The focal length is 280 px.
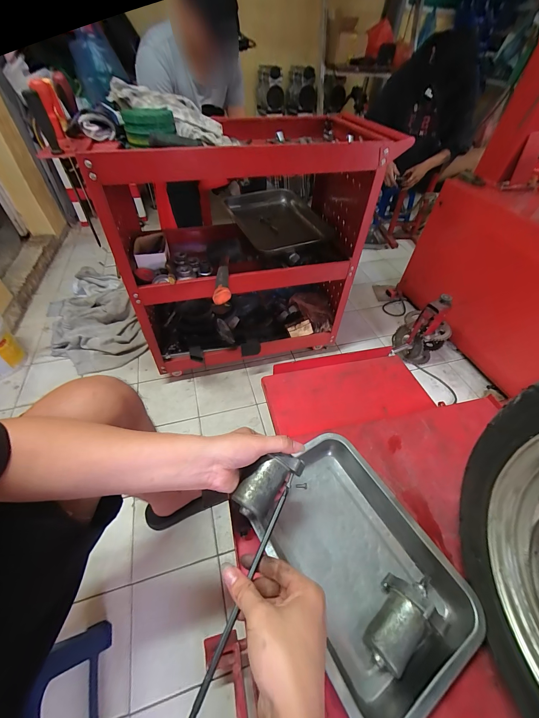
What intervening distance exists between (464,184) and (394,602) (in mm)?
1280

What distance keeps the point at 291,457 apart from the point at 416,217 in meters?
1.920

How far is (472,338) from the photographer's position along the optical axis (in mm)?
1191

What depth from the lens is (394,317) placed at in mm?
1304

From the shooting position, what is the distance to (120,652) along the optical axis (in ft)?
1.882

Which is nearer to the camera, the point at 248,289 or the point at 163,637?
the point at 163,637

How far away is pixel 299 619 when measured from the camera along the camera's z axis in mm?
244

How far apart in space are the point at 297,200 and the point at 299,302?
42.1cm

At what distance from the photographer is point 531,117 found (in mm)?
877

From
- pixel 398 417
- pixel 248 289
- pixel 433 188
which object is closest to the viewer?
pixel 398 417

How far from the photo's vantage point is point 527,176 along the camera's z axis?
3.362 ft

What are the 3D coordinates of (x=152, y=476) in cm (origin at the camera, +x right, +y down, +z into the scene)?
(-13.0, 13.1, 31.3)

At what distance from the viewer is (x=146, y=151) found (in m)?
0.514

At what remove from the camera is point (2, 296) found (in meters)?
1.155

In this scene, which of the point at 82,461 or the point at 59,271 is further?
the point at 59,271

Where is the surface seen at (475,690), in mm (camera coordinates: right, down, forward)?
(249, 401, 340)

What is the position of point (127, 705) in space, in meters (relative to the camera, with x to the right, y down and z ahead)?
(-0.265, 0.649, 0.525)

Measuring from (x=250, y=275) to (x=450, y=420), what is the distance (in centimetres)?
61.0

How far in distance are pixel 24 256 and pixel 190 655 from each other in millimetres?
1791

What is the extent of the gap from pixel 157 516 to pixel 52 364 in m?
0.772

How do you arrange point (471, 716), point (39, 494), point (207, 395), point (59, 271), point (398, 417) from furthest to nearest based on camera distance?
point (59, 271) → point (207, 395) → point (398, 417) → point (471, 716) → point (39, 494)

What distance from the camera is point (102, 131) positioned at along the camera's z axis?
1.850 ft

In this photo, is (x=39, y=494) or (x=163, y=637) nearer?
(x=39, y=494)
